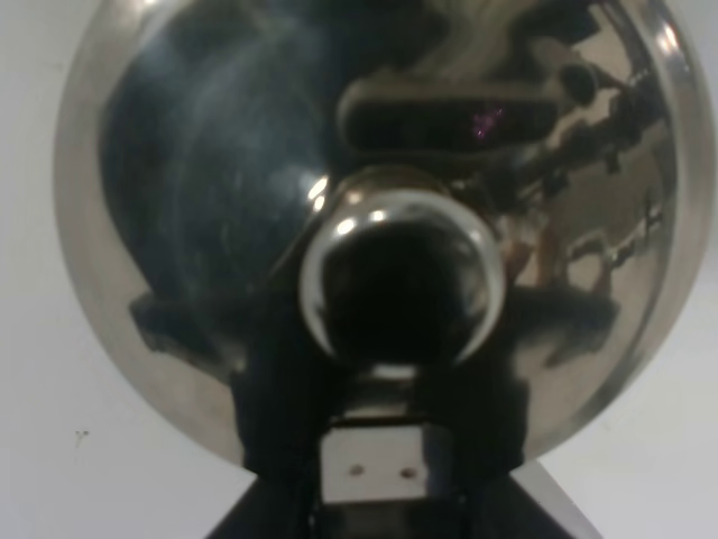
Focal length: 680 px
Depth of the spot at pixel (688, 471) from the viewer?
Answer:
9.7 in from the camera.
